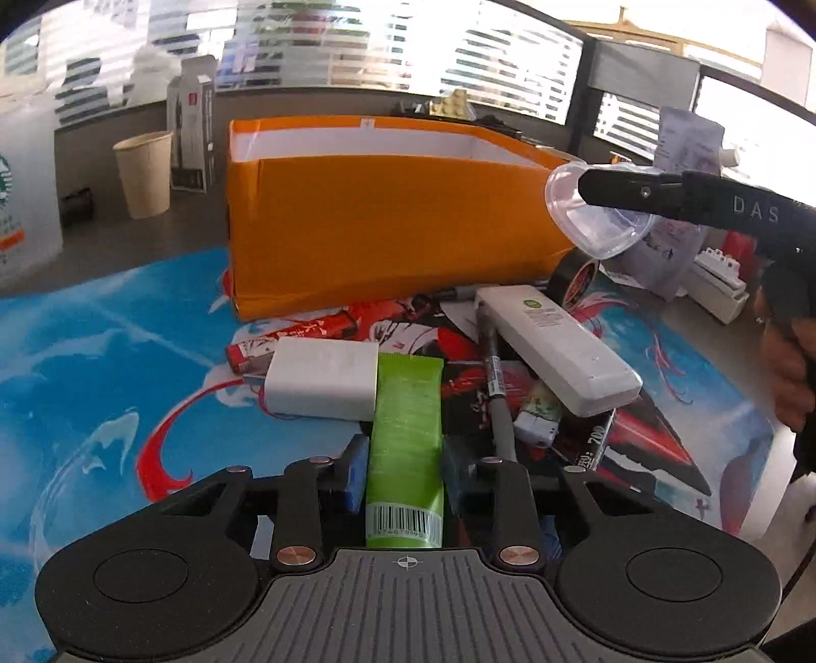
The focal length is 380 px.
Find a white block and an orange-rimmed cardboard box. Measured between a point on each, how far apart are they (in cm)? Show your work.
White block: pixel (315, 376), depth ≈ 17.4 cm
Orange-rimmed cardboard box: pixel (347, 208), depth ≈ 20.5 cm
Offset in the image plane ≈ 9.4 cm
Depth offset = 20.5 - 17.4 = 3.1 cm
Total distance = sqrt(offset in the image plane^2 + depth offset^2) = sqrt(9.4^2 + 3.1^2) = 9.9 cm
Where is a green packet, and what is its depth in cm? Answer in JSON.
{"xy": [403, 489], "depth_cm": 12.4}
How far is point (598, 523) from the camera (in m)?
0.07
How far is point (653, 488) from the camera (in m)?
0.17
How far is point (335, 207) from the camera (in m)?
0.20
